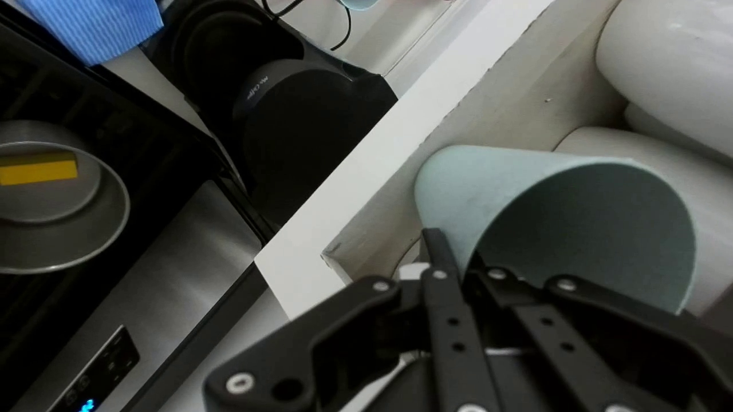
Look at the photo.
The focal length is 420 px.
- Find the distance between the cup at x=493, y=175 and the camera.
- It's 0.159 metres away.
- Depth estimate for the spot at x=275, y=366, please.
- 0.089 metres from the camera.
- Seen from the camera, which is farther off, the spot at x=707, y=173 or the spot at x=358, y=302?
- The spot at x=707, y=173 is more distant.
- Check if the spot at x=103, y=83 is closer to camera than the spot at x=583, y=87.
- No.
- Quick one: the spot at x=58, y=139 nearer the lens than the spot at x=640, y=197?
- No.
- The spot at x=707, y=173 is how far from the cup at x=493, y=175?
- About 0.218 metres apart.
